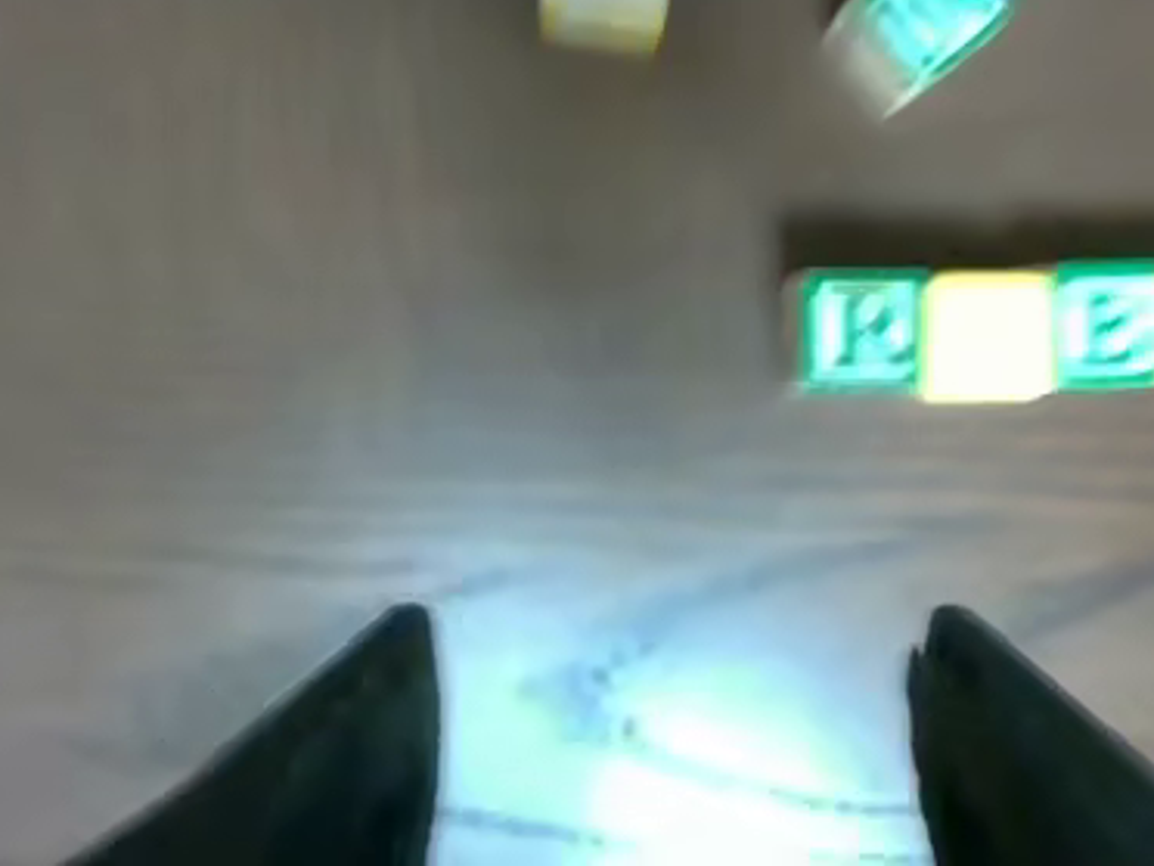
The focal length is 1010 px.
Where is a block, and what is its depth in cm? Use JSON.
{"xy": [988, 308], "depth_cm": 24.2}
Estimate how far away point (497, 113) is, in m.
0.264
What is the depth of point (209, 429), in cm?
25.8
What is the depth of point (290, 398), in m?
0.260
